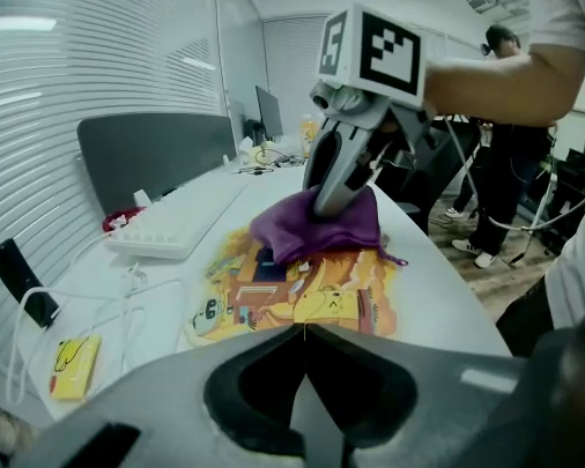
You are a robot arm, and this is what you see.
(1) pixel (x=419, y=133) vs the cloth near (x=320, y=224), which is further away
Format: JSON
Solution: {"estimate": "cloth near (x=320, y=224)"}
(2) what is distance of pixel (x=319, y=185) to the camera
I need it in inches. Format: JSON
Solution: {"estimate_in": 7.0}
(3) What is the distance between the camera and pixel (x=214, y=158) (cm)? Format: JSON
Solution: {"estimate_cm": 73.9}
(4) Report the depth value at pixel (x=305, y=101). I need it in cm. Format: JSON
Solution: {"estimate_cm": 184.3}
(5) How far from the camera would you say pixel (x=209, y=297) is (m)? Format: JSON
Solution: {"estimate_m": 0.147}
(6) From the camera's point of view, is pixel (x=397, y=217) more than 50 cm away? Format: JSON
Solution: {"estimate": false}
